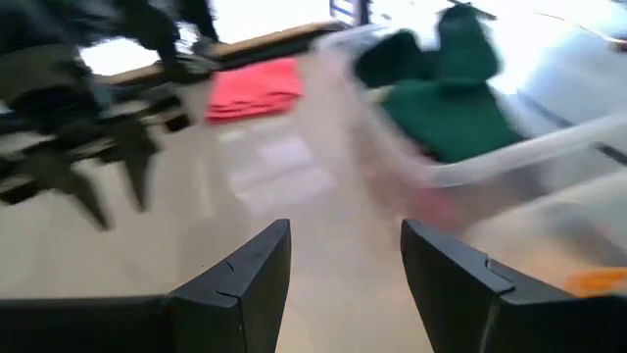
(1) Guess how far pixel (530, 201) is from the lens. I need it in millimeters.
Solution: around 360 millimeters
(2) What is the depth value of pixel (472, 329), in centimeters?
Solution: around 6.7 centimeters
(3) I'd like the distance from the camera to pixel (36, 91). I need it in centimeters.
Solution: around 22.9 centimeters
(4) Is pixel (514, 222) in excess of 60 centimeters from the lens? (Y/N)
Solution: N
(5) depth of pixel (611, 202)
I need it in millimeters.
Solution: around 347 millimeters
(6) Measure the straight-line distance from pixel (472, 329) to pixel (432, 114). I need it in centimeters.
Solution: around 23.2 centimeters
